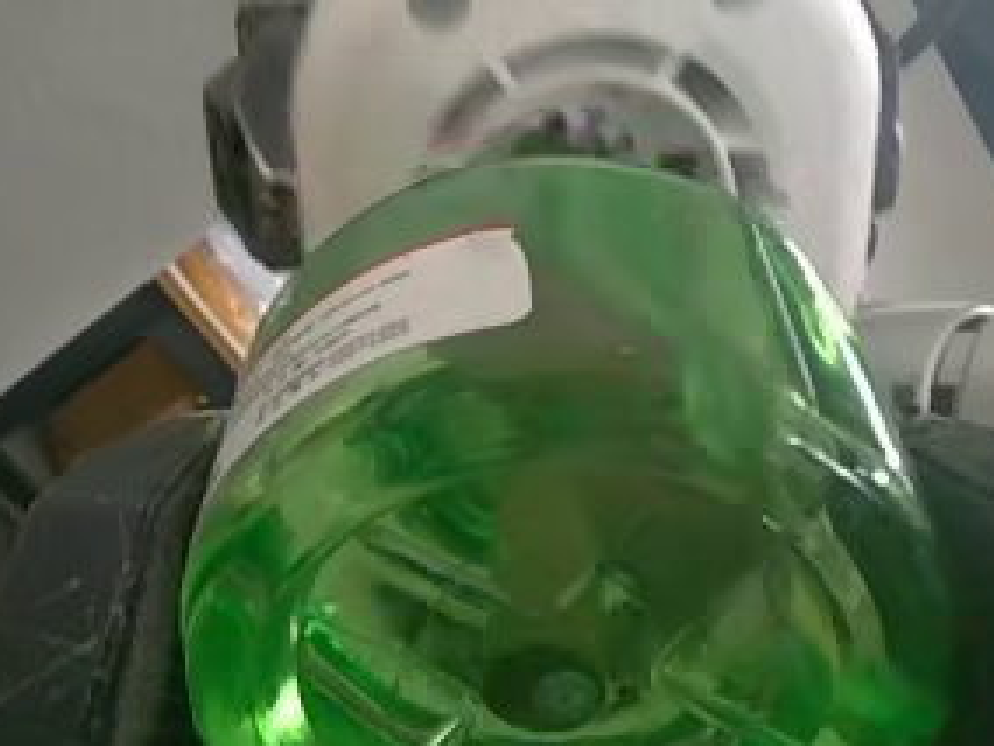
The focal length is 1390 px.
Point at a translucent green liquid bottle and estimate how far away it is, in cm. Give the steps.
Position in the image: (572, 614)
Edge pixels: (194, 546), (929, 546)
Size in pixels = 929 - 194 = 735 px
True size: about 4.0 cm
Distance from the camera = focal length * true size / size in pixels = 1390 * 4.0 / 735 = 7.6 cm
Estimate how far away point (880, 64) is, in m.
0.144
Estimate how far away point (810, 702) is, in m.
0.077
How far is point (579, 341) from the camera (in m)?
0.074
